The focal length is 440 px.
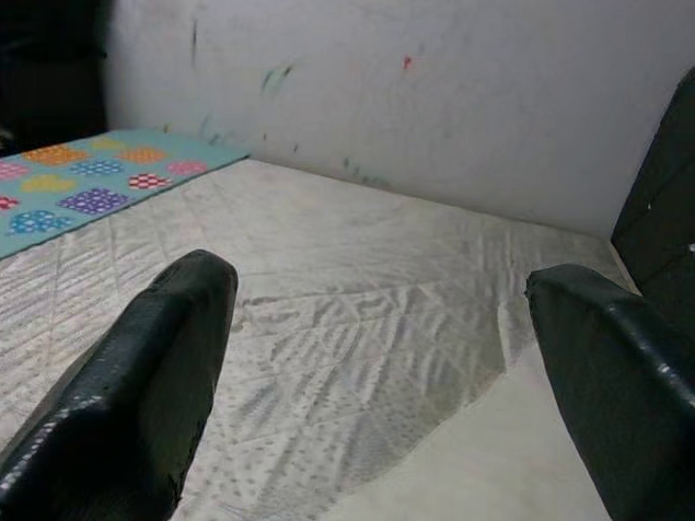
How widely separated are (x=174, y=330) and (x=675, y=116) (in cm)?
128.5

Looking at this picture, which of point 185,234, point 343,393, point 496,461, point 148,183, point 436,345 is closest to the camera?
point 496,461

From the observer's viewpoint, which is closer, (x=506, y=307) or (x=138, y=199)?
(x=506, y=307)

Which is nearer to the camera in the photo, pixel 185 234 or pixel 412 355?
pixel 412 355

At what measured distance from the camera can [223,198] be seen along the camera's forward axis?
1169 millimetres

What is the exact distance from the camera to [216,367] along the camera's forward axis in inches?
3.59

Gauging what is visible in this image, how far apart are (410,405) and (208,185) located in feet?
2.873

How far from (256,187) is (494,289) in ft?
2.314

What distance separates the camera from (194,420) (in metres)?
0.079

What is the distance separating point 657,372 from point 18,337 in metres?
0.775

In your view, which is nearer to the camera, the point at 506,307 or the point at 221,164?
the point at 506,307

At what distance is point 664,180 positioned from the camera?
1.006 m

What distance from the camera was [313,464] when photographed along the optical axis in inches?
20.53

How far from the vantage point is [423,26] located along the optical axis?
3.948 ft

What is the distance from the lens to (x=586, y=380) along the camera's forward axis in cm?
8.1

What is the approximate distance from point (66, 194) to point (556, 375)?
1.221 m

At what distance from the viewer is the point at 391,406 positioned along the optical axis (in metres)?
0.617

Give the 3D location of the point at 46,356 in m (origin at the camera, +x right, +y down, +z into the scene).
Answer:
(-0.410, 0.130, 0.613)

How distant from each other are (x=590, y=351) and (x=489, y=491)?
0.350 metres

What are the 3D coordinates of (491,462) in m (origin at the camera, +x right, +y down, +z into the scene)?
(0.129, 0.180, 0.401)

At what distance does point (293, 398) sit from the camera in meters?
0.606

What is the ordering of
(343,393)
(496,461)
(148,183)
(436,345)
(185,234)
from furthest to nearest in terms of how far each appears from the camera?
(148,183)
(185,234)
(436,345)
(343,393)
(496,461)

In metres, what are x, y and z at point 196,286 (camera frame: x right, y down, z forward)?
(-0.027, 0.005, 0.079)
